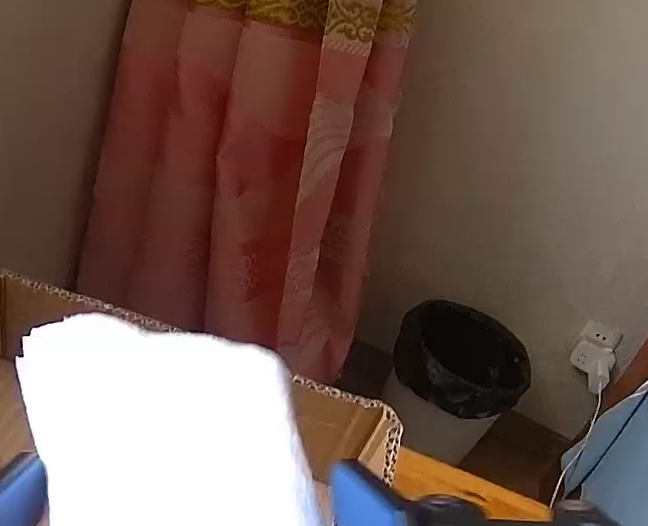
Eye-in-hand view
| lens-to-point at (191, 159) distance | 72.1 cm |
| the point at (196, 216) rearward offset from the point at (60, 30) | 18.0 cm |
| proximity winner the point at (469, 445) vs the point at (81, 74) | The point at (81, 74) |
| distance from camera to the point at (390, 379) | 108.7 cm |
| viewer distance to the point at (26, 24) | 51.1 cm |
